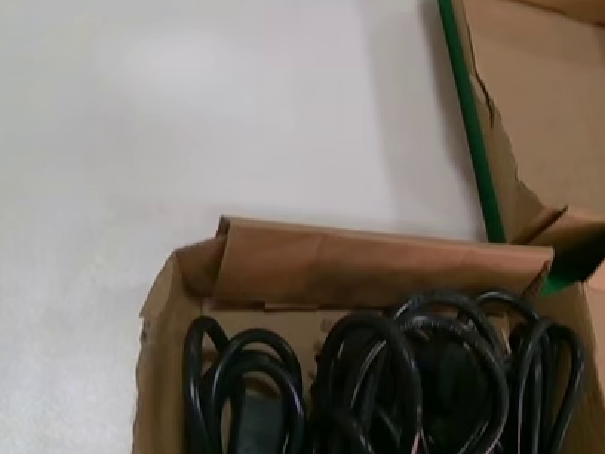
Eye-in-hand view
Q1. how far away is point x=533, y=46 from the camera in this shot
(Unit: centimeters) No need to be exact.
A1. Approximately 45 cm

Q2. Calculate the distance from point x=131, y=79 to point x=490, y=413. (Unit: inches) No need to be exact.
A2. Approximately 11 in

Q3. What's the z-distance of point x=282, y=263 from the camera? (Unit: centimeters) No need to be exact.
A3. Approximately 27 cm

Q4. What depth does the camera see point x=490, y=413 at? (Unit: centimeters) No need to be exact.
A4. Approximately 23 cm

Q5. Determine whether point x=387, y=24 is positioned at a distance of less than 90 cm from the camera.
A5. Yes

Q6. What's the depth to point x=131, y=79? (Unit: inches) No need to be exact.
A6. Approximately 14 in

